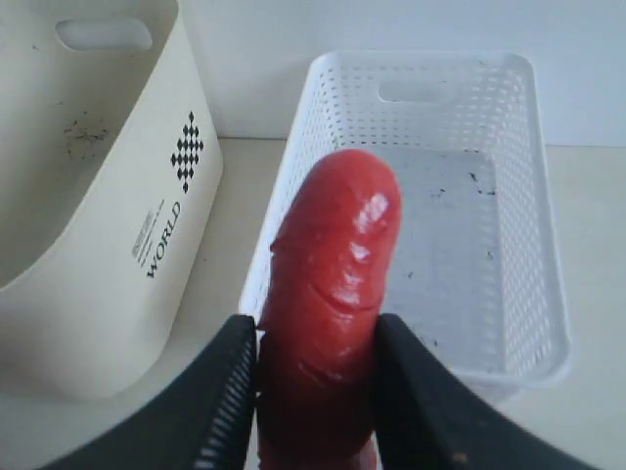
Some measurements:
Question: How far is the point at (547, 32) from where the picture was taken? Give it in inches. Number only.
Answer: 12.2

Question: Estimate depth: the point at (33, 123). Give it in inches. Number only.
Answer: 15.6

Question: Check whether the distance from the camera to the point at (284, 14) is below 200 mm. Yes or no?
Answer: No.

